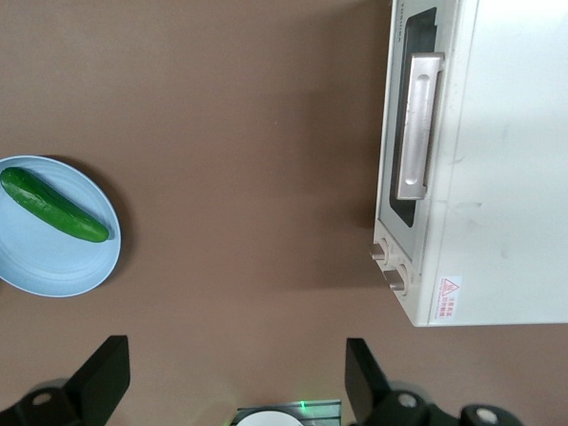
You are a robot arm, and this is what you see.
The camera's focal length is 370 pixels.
In gripper coordinates, the vertical delta from the gripper's pointing axis to the handle near (425, 68) is 15.6 cm up.
Compared with the jaws, the handle near (425, 68) is off to the right.
Looking down the gripper's axis, the fingertips are behind the handle near (425, 68) by 18.4 cm.
